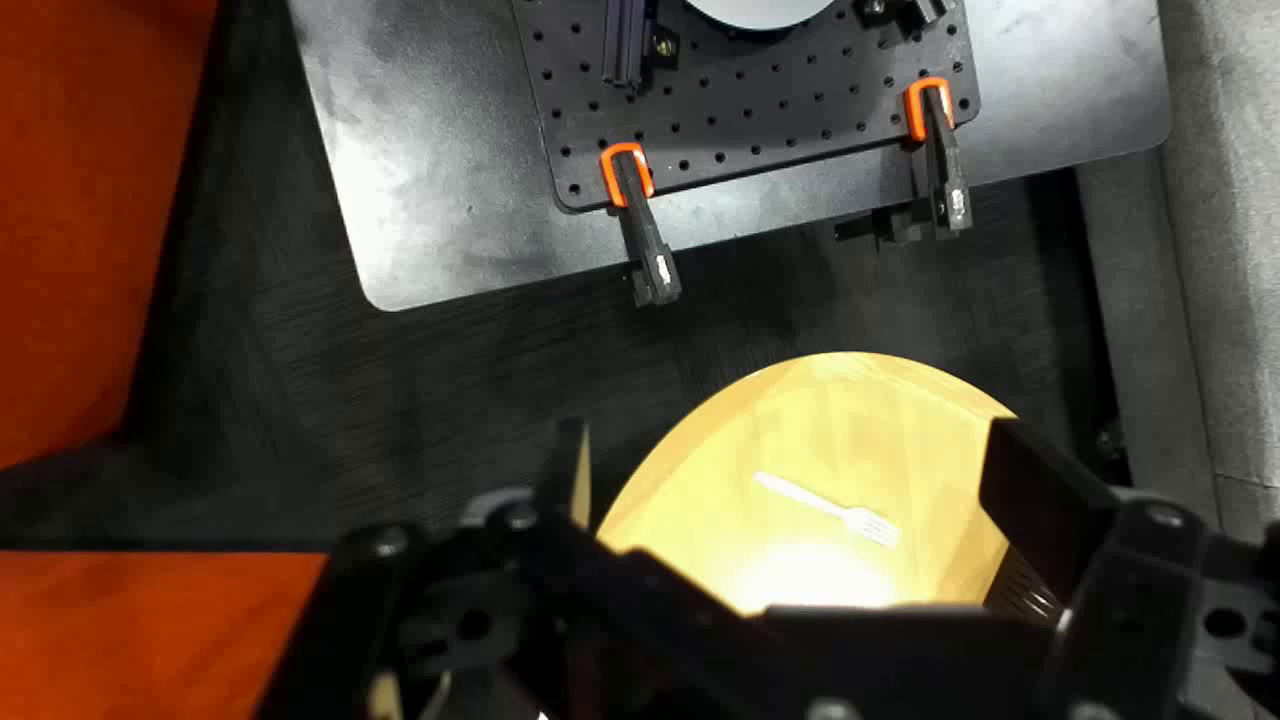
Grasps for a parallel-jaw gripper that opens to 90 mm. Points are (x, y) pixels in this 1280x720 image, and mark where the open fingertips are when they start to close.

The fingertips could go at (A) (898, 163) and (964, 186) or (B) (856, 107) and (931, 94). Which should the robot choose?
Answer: A

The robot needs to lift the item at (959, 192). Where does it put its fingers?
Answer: [[891, 179], [967, 167]]

